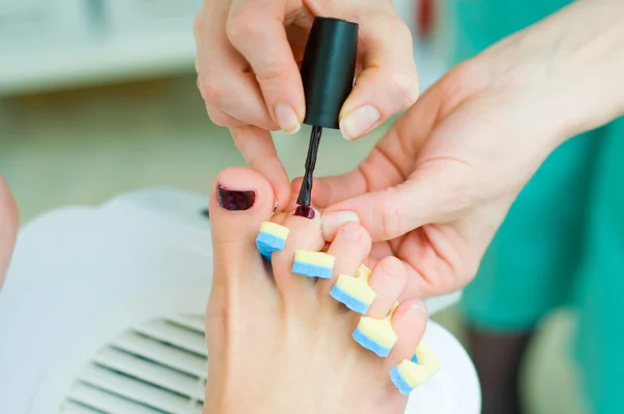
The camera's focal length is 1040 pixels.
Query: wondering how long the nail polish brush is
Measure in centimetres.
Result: ~7.0 cm
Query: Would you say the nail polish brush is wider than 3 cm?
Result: No
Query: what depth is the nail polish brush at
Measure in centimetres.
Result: ~36.7 cm
